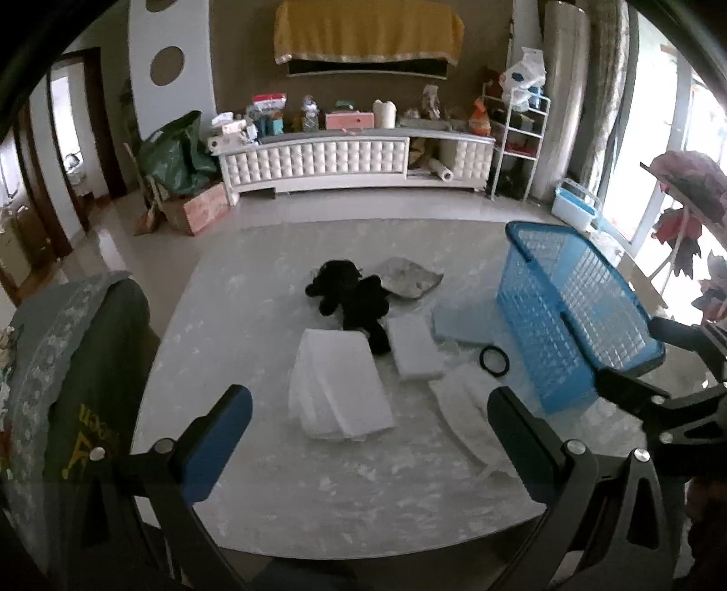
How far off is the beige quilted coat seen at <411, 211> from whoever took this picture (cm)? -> I can't answer that: there isn't a beige quilted coat in the photo.
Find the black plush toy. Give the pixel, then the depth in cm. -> <354, 295>, 36.2 cm
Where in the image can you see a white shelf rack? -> <517, 136>
